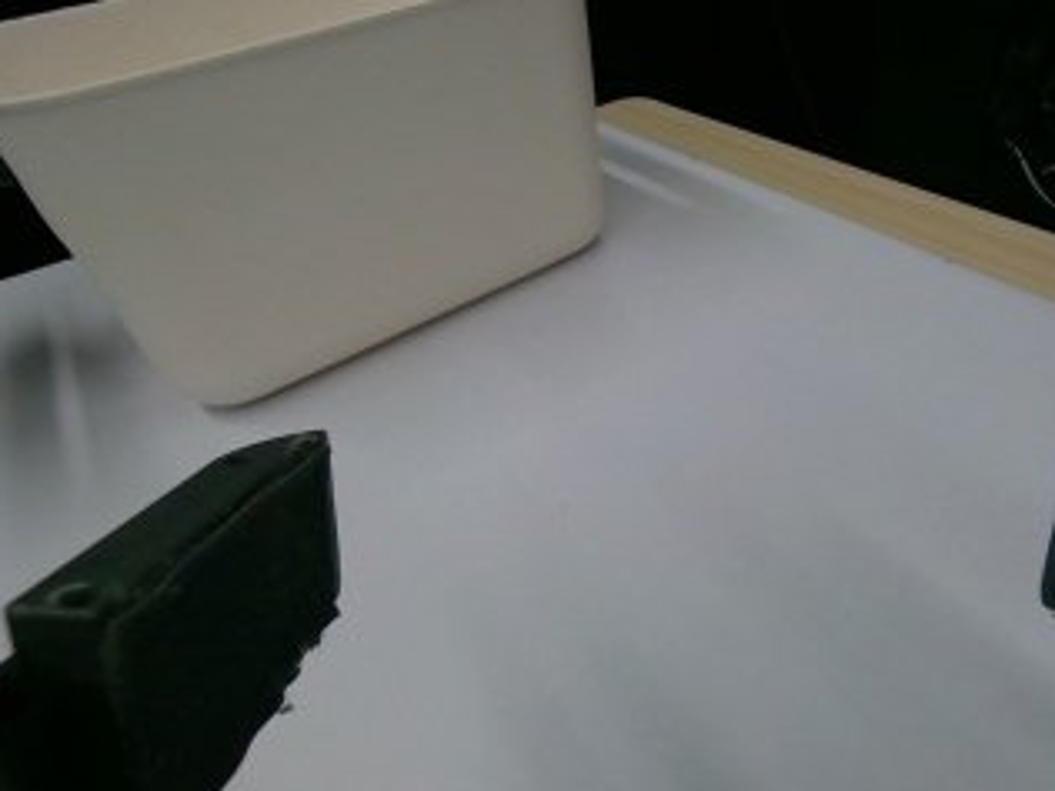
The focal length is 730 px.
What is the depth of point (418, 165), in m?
0.33
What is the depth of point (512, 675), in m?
0.23
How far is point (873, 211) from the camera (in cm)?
46.8
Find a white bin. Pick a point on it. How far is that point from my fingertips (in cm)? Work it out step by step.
Where the fingertips would meet: pixel (674, 442), depth: about 11.2 cm
White bin: pixel (305, 165), depth: about 29.6 cm
Forward = object depth - fingertip depth = 29.6 - 11.2 = 18.4 cm
Right of the fingertips: about -13.6 cm
Down from the fingertips: about -10.3 cm
Distance = sqrt(forward^2 + right^2 + down^2) = sqrt(18.4^2 + (-13.6)^2 + (-10.3)^2) = 25.1 cm
